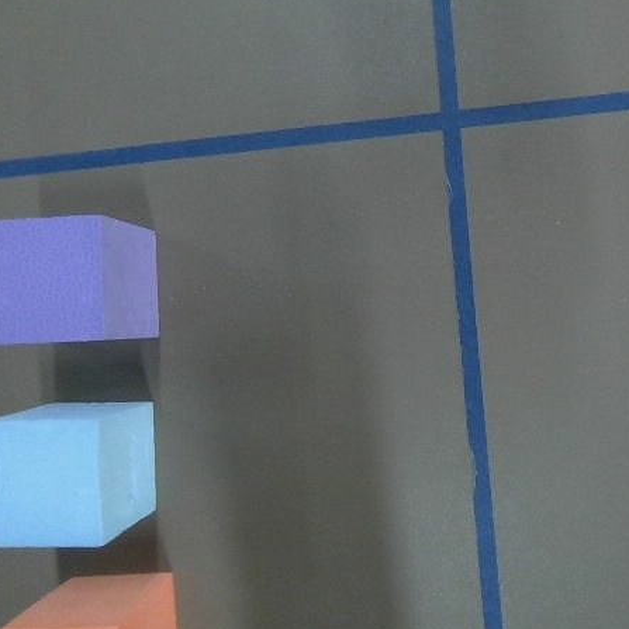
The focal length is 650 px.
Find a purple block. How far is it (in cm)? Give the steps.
Position in the image: (66, 279)
Edges: (68, 217), (72, 341)
Size in the image = √((72 − 68)² + (341 − 217)²) = 124 px
Physical size ≈ 6.0 cm
Depth = focal length × physical size / size in the image = 650 × 6.0 / 124 = 31.5 cm
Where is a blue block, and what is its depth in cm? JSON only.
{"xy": [69, 469], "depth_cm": 30.9}
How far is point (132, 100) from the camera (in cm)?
37.3
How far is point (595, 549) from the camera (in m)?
0.352
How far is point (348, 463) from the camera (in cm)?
36.2
